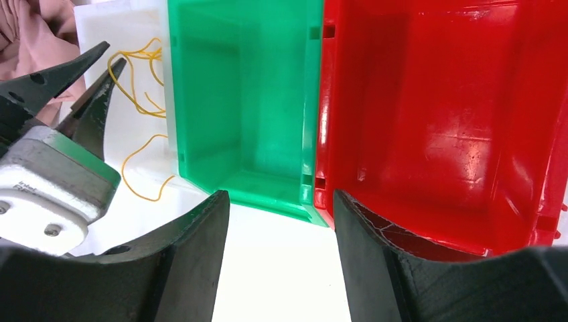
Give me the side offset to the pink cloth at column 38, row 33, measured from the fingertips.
Left 30.1 centimetres.
